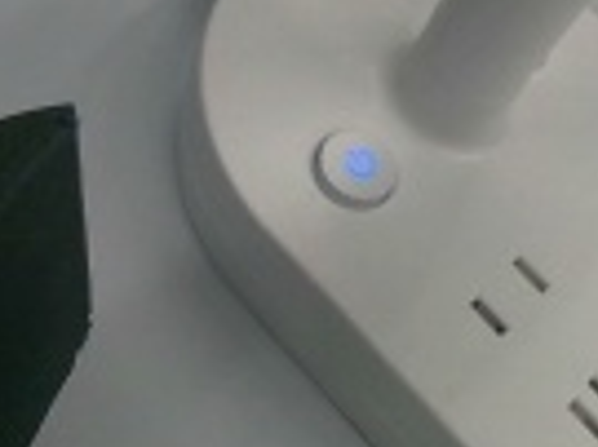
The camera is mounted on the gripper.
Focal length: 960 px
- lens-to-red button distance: red button not visible
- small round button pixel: (352, 165)
